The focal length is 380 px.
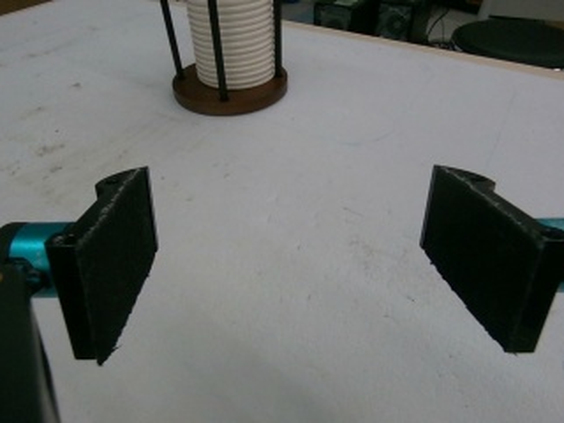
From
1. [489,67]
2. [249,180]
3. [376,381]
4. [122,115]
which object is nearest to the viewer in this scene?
[376,381]

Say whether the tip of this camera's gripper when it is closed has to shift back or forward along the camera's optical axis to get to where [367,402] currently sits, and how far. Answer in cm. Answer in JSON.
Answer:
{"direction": "forward", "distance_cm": 4.4}

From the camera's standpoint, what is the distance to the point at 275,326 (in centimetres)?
18.0

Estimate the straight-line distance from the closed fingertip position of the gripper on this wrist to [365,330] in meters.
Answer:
0.091

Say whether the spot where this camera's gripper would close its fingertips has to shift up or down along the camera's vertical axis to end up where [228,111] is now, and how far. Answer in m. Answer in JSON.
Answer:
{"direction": "up", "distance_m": 0.089}

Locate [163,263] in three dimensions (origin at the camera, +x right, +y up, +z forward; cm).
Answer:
(-6.5, -2.9, 20.7)

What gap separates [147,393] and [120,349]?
0.084ft

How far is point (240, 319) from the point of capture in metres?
0.183

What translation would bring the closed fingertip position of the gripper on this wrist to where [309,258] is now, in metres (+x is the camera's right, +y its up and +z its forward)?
(0.013, -0.019, 0.098)

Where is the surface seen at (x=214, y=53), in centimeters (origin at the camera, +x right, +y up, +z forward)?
(-5.6, 13.0, 31.1)

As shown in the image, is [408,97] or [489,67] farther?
[489,67]

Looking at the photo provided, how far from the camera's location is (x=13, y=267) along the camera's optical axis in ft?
0.225

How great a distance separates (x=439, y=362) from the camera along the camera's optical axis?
0.556 feet

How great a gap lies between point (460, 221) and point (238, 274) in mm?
129

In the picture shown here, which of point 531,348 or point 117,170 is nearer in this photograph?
point 531,348

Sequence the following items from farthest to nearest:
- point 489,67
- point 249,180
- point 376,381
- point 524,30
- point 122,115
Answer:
point 524,30 > point 489,67 > point 122,115 > point 249,180 > point 376,381

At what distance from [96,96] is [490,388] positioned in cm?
37.3

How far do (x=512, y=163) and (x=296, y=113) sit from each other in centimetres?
16.2

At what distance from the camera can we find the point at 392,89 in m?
0.355

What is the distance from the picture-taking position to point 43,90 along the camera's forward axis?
363 millimetres

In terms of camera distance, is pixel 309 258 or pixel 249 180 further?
pixel 249 180

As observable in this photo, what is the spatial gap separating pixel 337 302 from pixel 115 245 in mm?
130

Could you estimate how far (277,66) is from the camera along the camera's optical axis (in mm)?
343

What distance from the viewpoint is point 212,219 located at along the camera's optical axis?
0.232 m

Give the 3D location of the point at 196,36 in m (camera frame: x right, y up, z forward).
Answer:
(-0.072, 0.147, 0.316)

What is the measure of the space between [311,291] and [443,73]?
28.8cm

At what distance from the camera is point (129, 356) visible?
16.9cm
